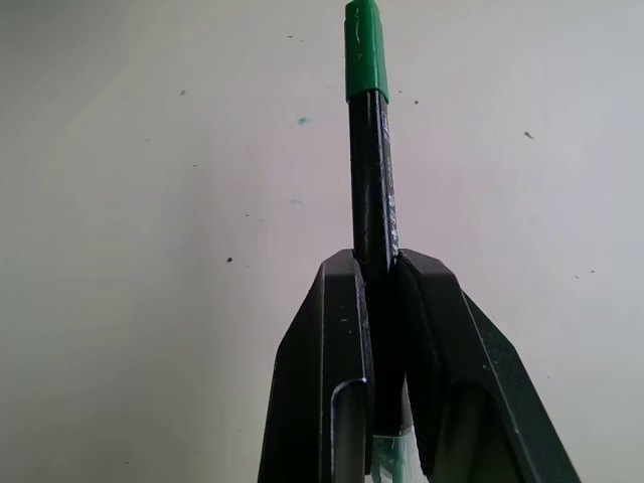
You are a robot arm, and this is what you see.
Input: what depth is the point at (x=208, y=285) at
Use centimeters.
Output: around 13.6 centimeters
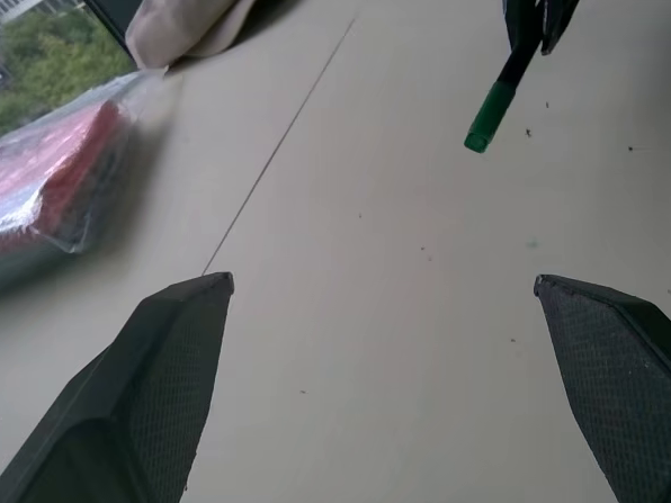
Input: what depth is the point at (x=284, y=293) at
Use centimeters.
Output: around 21.8 centimeters
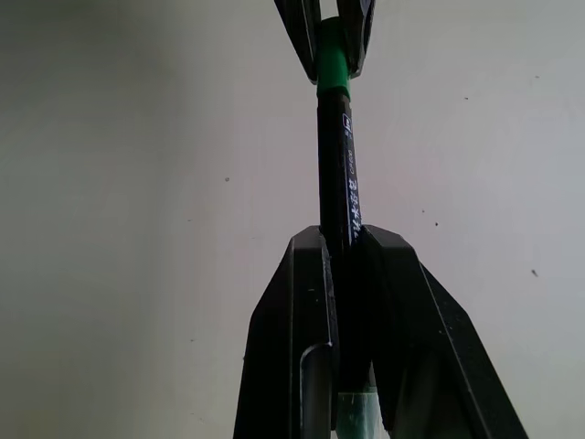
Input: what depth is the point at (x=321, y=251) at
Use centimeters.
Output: around 7.4 centimeters
